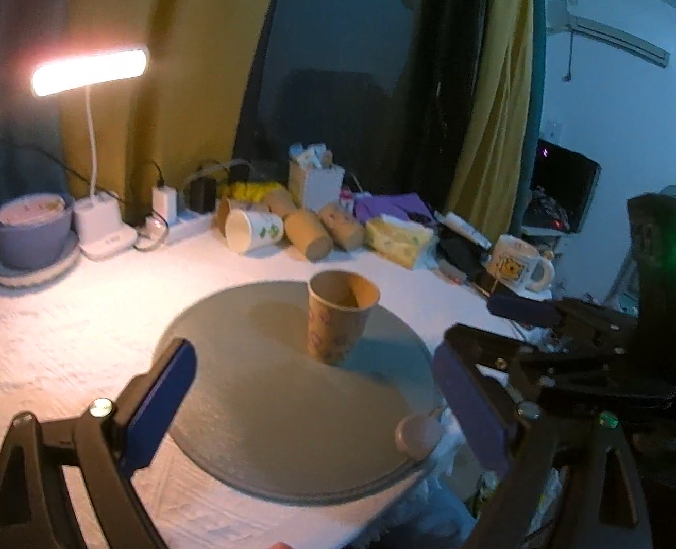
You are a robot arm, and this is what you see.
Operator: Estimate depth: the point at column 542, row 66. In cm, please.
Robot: 91.1 centimeters from the camera.
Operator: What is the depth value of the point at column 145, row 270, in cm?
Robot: 41.4 centimeters or so.
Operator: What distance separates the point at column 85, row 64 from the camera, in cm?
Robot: It's roughly 20.8 centimeters from the lens.
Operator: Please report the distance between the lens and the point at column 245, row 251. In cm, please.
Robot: 51.1 centimeters.
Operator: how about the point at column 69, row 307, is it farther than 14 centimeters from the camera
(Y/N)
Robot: Y
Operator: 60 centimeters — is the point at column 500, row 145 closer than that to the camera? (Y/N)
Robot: N
